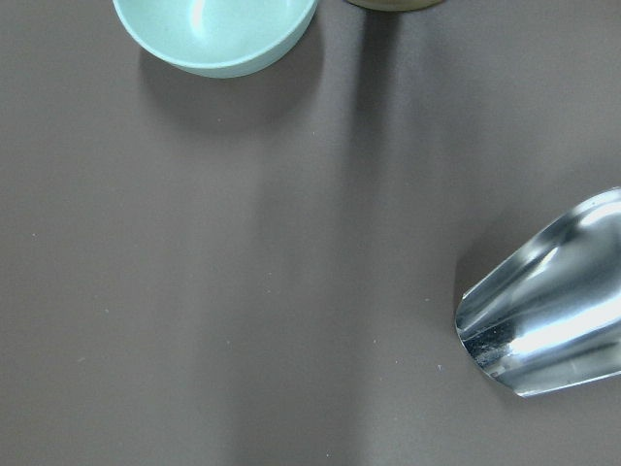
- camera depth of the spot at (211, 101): 32.1 cm
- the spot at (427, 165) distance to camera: 30.0 cm
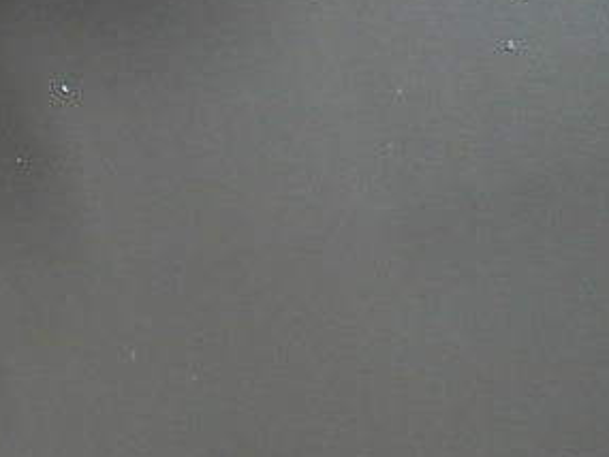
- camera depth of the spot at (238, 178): 39.2 cm
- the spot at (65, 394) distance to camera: 35.6 cm
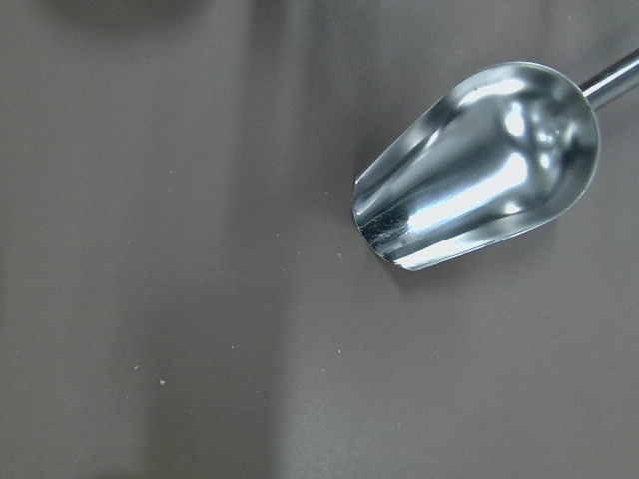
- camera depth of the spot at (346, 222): 30.7 cm
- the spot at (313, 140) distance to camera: 31.0 cm
